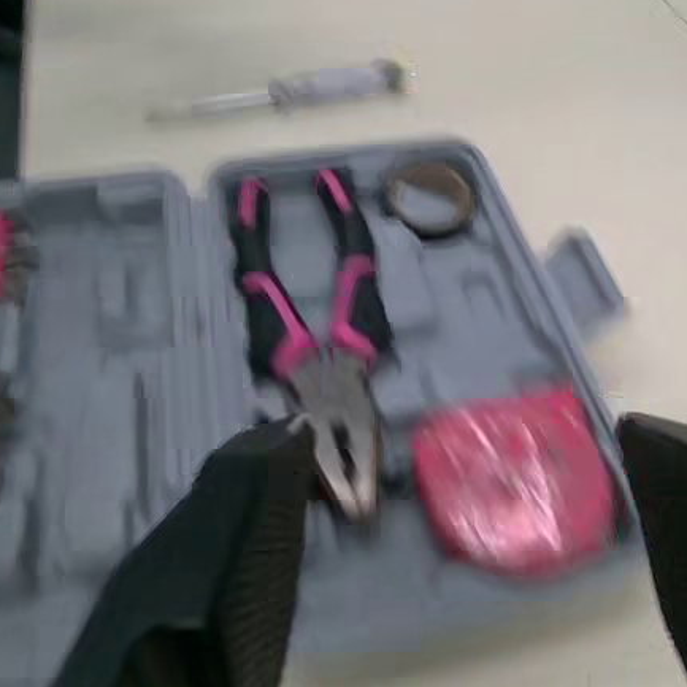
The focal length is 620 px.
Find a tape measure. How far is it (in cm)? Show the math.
Pixel: (516, 478)
Edge pixels: (480, 399), (549, 572)
Apparent size = √((549 - 480)² + (572 - 399)²) = 186 px
Physical size ≈ 5.7 cm
Depth = focal length × physical size / apparent size = 620 × 5.7 / 186 = 19.0 cm
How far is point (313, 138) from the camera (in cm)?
30.9
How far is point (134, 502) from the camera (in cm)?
17.9
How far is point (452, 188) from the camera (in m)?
0.270
